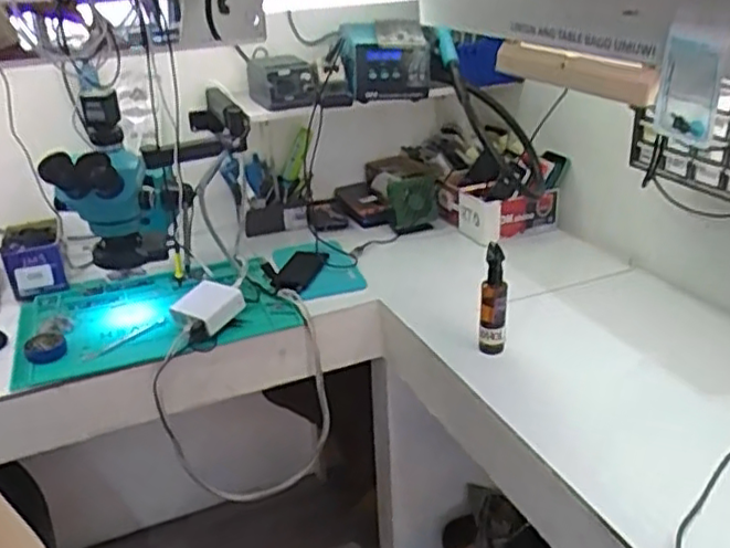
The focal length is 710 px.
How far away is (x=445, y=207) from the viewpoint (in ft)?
4.555

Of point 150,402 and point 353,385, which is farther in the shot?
point 353,385

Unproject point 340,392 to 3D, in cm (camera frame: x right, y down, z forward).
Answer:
(-4.8, 23.4, 140.5)

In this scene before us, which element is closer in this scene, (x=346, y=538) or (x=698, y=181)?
(x=698, y=181)

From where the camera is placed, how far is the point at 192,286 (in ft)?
3.913

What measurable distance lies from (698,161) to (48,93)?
3.193 feet

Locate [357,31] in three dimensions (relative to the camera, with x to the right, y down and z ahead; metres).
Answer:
(-0.013, -0.401, 1.181)

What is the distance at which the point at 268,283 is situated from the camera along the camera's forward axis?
1194mm

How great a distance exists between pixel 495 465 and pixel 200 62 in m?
0.830

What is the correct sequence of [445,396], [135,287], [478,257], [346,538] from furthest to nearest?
1. [346,538]
2. [478,257]
3. [135,287]
4. [445,396]

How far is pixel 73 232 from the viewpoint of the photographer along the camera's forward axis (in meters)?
1.265

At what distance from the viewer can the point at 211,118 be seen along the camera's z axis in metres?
1.233

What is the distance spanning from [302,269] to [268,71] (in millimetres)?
364

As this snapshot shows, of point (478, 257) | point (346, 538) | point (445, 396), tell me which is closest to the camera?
point (445, 396)

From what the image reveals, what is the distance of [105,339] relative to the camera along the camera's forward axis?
3.656 ft

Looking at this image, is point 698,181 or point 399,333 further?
point 399,333

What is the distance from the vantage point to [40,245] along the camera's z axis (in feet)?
3.872

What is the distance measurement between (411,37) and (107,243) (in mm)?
557

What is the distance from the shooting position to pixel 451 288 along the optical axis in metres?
1.296

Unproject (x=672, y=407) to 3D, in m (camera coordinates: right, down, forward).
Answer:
(0.431, 0.187, 1.003)

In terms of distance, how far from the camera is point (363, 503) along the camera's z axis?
5.346 feet

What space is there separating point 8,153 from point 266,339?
20.05 inches

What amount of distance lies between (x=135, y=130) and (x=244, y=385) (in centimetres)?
49.1
